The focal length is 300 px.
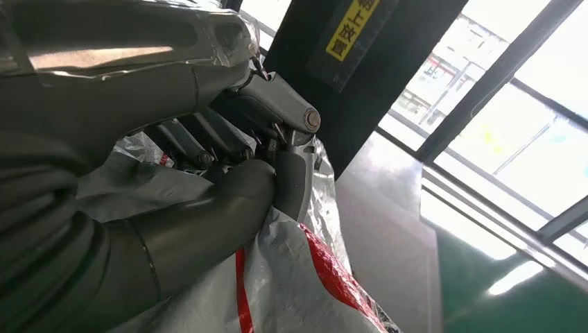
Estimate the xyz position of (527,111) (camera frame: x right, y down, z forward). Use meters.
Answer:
(1.256, -0.311, 1.598)

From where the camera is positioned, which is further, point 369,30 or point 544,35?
point 544,35

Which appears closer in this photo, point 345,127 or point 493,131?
point 345,127

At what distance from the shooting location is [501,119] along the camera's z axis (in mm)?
1650

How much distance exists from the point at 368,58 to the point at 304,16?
0.081 m

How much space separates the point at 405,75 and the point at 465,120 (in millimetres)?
1639

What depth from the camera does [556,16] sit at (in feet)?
4.554

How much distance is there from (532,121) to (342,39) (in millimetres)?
1801

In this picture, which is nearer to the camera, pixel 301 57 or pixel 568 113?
pixel 301 57

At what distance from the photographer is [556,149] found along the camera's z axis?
161.8 centimetres

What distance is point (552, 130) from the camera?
1.593 metres

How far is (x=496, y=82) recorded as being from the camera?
1562 millimetres

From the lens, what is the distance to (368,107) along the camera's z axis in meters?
0.324

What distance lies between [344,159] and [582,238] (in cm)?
206.2

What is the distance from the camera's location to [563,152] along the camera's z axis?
63.35 inches

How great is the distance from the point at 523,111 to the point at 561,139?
0.252 metres

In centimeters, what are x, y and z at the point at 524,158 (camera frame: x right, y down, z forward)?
(130.8, -6.0, 168.4)

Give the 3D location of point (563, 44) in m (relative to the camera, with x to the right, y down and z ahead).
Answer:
(1.310, -0.605, 1.446)

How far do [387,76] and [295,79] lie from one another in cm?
10.1

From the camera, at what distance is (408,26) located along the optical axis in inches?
11.23

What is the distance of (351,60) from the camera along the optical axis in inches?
12.37
